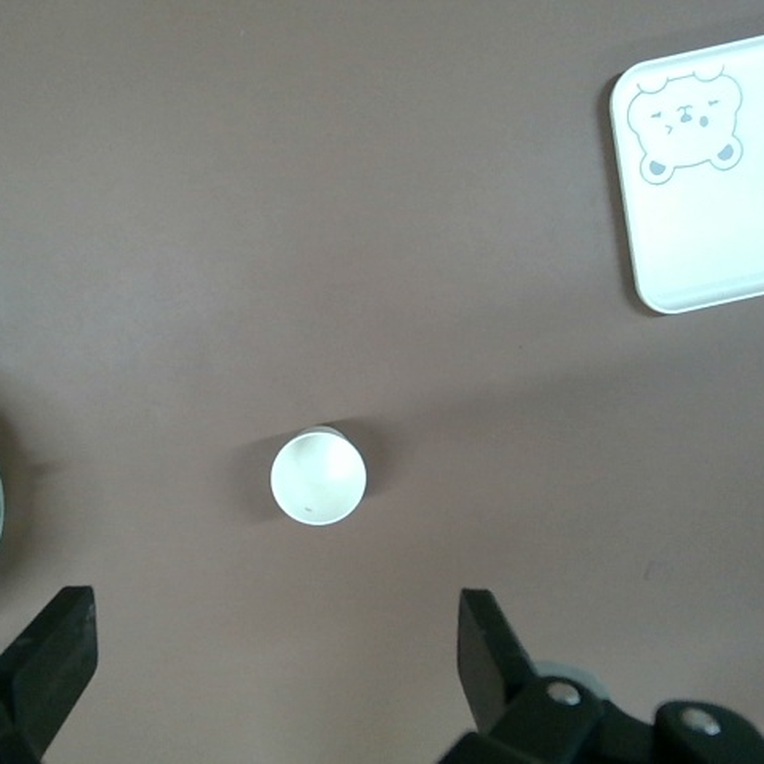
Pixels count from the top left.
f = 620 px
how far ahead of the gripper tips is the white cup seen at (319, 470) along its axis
About 0.346m along the axis.
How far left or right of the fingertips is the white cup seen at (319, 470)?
Just about 0.013m to the right.
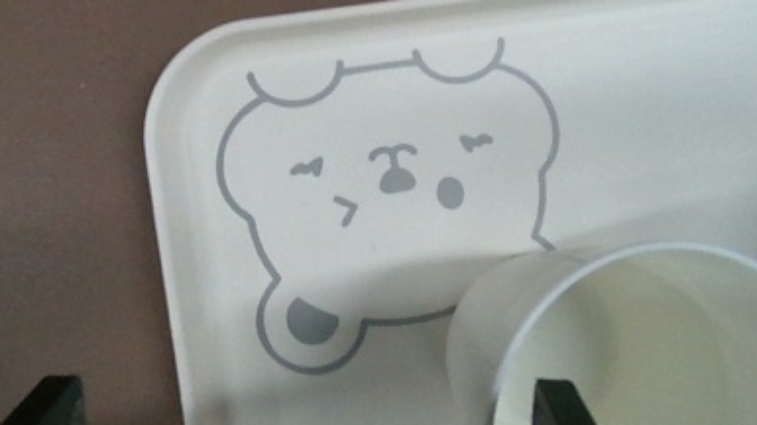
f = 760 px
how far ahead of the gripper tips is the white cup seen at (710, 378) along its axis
About 0.035m along the axis.
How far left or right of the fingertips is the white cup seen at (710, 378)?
Just about 0.103m to the right.
